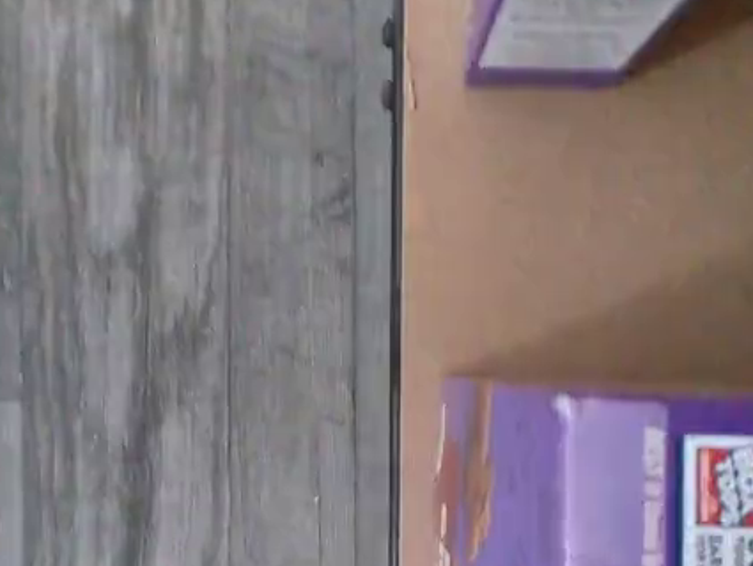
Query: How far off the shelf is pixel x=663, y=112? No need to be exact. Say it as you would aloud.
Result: Zero centimetres.
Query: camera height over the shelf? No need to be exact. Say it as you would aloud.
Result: Thirty-three centimetres.
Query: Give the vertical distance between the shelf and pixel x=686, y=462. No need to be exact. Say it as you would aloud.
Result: Twenty centimetres.
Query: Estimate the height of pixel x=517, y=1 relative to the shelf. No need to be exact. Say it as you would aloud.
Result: Eight centimetres.
